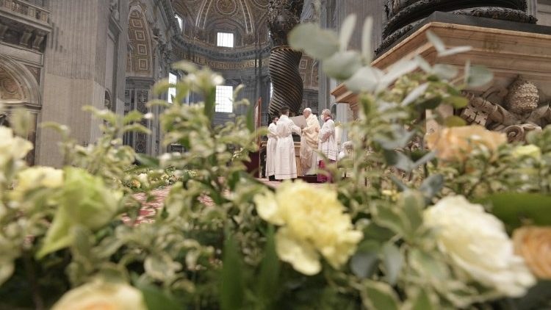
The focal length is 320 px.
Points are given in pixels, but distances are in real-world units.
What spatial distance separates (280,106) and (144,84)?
8.89 m

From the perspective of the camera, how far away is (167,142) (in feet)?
1.12

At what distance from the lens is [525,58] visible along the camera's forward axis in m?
1.25

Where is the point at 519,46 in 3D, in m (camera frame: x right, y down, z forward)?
(0.95, -0.42, 1.23)

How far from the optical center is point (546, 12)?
14.2ft

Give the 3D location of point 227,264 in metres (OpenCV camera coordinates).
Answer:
(-0.04, 0.08, 0.23)

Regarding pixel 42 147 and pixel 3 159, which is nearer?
pixel 3 159

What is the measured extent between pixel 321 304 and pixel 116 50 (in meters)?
10.2

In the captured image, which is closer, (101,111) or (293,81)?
(101,111)

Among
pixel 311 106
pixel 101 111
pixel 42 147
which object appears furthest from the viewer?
pixel 311 106

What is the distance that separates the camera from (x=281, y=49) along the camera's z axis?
21.9ft

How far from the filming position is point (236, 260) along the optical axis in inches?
9.2

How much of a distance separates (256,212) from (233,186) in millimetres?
39

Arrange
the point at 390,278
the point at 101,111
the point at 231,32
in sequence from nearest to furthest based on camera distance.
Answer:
1. the point at 390,278
2. the point at 101,111
3. the point at 231,32

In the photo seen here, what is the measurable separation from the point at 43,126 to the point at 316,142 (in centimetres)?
584

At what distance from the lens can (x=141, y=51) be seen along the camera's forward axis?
13.1 meters

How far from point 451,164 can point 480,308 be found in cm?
16

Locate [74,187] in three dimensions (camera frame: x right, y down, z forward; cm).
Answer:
(-14, 2, 23)

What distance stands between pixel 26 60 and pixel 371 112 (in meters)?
8.28

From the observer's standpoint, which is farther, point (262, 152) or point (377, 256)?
point (262, 152)

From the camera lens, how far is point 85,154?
12.7 inches

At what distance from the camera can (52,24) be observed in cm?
673

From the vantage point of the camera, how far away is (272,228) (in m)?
0.25
